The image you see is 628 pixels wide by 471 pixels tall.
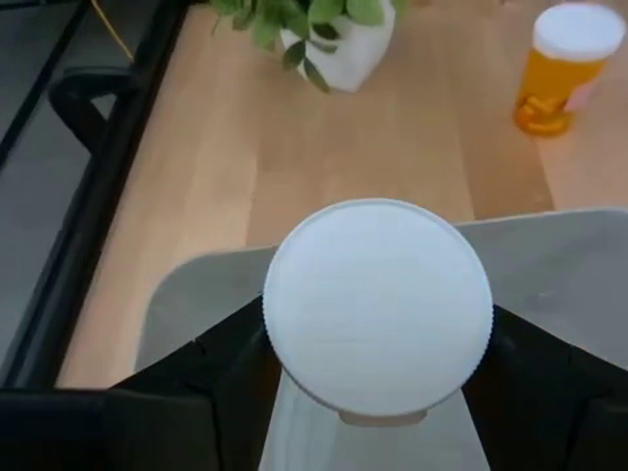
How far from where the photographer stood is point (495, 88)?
0.304 metres

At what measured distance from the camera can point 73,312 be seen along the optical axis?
24.7cm

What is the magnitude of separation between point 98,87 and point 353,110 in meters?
0.198

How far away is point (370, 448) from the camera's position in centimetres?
19.0

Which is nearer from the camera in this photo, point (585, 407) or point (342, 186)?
point (585, 407)

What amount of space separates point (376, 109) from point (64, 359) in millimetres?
257

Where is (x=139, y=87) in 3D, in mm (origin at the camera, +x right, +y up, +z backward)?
(-138, 117, -334)

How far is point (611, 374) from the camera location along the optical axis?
0.063m

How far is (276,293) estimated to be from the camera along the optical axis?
0.084 meters

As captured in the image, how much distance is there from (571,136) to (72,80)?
0.361 metres

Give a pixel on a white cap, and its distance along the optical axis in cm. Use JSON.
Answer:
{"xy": [377, 308], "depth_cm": 8.1}

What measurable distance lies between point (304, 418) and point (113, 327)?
0.121m

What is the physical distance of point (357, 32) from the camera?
0.843ft

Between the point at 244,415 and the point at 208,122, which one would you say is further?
the point at 208,122

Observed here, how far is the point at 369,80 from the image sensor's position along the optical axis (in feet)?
1.077

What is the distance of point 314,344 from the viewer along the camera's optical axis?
80 millimetres

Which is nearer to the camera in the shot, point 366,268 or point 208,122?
point 366,268

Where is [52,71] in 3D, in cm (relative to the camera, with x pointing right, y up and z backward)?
(-115.4, 72.6, -187.4)
